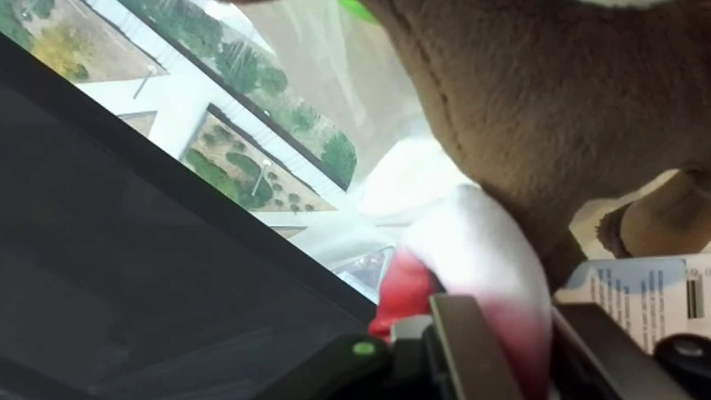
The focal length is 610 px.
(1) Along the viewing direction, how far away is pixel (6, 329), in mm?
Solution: approximately 796 millimeters
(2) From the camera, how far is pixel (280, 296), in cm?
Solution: approximately 104.0 centimeters
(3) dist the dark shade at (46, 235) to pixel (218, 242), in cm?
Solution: approximately 24.5 centimeters
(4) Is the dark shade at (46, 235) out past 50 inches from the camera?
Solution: nope
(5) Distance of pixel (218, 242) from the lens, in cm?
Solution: approximately 97.6 centimeters
